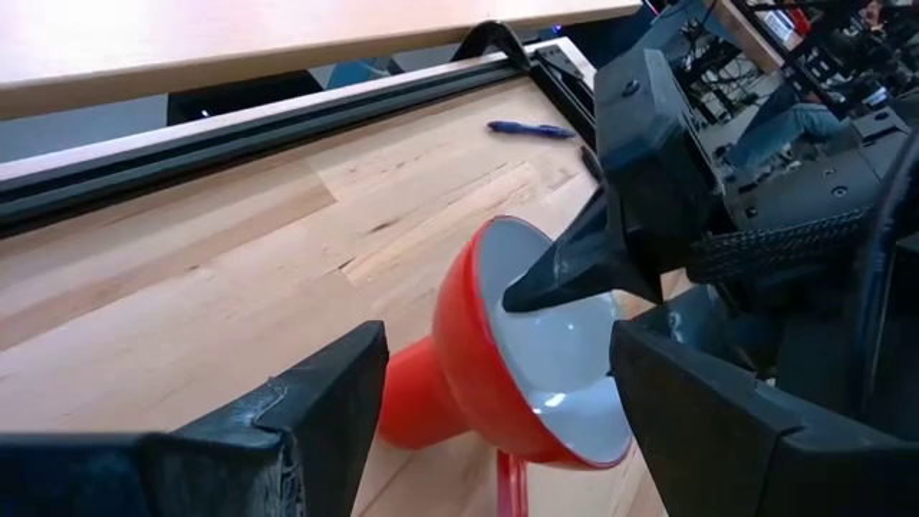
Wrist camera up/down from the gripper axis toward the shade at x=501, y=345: down
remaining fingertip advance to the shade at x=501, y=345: 0.068 meters
